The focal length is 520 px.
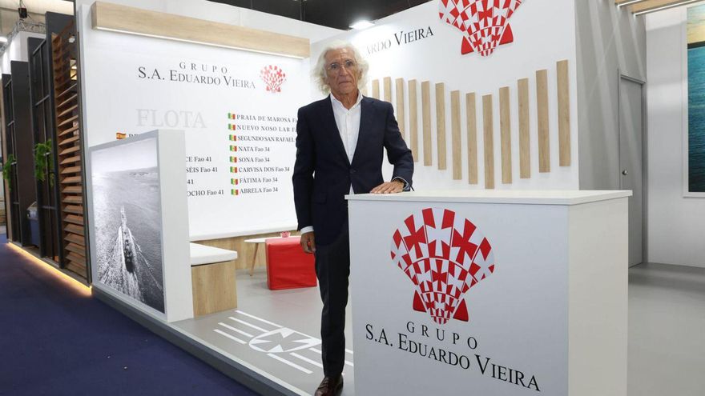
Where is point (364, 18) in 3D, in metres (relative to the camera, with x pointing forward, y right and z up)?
(9.56, 0.21, 3.33)

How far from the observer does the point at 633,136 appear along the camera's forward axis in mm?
5547

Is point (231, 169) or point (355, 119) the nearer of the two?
point (355, 119)

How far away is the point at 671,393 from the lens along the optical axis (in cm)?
235

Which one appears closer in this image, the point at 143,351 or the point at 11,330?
the point at 143,351

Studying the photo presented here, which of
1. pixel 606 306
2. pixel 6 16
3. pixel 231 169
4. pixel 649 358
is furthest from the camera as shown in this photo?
pixel 6 16

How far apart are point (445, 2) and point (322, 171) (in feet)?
12.5

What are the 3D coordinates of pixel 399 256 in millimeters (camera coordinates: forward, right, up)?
(1729, 157, -196)

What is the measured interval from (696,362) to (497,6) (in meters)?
3.51

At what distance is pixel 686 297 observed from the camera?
4137 millimetres

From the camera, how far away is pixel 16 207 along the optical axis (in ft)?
31.2

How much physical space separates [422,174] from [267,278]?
2.01m

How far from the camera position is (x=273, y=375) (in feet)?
8.91

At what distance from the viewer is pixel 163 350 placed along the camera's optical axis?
3459 mm

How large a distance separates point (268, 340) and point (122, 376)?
0.87 metres

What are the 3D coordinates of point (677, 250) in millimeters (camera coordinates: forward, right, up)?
(5586, 3508, -571)

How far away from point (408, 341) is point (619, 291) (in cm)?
67

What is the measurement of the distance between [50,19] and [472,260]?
6246mm

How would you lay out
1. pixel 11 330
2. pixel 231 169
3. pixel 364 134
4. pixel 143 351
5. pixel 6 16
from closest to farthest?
1. pixel 364 134
2. pixel 143 351
3. pixel 11 330
4. pixel 231 169
5. pixel 6 16

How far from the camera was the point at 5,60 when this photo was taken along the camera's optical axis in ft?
38.4

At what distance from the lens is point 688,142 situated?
5.43 meters

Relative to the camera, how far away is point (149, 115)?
5559 millimetres

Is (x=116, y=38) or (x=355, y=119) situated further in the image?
(x=116, y=38)
